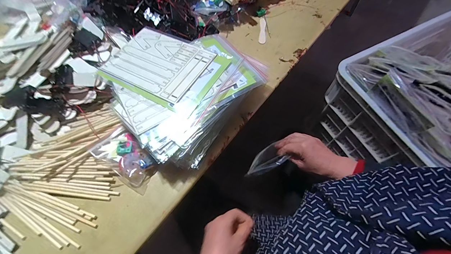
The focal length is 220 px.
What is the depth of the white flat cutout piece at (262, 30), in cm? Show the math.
Endpoints: (263, 16), (261, 44)
Physical size ≈ 6.9 cm
Size in pixels = √((263 - 261)² + (44 - 16)²) = 28 px
Depth = focal length × physical size / size in pixels = 220 × 6.9 / 28 = 54.2 cm
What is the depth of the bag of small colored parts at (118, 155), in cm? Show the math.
Endpoints: (94, 145), (144, 192)
Physical size ≈ 12.3 cm
Size in pixels = √((144 - 94)² + (192 - 145)²) = 69 px
Depth = focal length × physical size / size in pixels = 220 × 12.3 / 69 = 39.2 cm
